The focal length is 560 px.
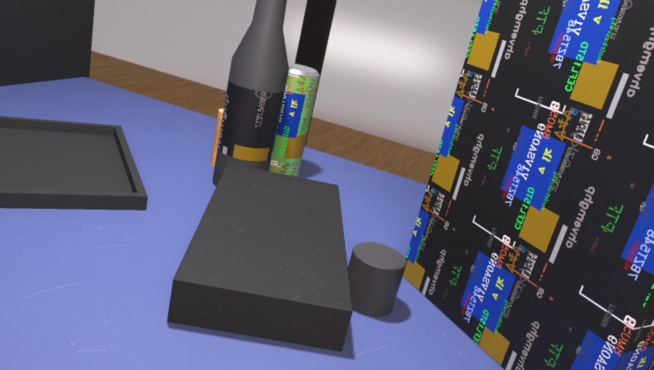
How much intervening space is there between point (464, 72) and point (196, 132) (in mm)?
442

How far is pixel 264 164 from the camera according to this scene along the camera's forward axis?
60.8cm

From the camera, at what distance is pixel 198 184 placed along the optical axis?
608mm

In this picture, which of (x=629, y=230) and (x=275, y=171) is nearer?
(x=629, y=230)

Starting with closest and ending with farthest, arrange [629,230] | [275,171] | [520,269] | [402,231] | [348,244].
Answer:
[629,230] < [520,269] < [348,244] < [402,231] < [275,171]

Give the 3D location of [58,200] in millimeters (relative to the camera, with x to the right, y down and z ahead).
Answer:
(-232, 13, 486)

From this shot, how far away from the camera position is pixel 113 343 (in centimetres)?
34.6

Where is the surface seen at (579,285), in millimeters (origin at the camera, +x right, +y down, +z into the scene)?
(161, 64, 359)

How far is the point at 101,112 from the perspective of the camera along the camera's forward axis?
2.520 feet

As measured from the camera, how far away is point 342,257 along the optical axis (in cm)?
44.6

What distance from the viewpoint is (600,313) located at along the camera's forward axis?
34.6 cm

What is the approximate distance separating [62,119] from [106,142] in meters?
0.097

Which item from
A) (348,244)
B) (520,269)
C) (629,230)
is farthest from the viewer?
(348,244)

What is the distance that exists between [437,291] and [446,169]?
0.338 ft

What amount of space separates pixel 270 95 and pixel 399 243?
0.660ft

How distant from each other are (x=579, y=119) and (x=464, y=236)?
0.426 feet

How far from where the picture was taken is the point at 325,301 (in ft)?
1.241

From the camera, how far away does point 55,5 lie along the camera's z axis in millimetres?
825

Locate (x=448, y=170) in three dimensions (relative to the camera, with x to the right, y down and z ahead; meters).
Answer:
(0.100, -0.012, 0.463)

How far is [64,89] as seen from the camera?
83.6 centimetres

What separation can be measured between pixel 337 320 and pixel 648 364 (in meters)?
0.200

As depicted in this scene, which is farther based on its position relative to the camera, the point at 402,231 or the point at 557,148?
the point at 402,231

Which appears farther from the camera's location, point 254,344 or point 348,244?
point 348,244
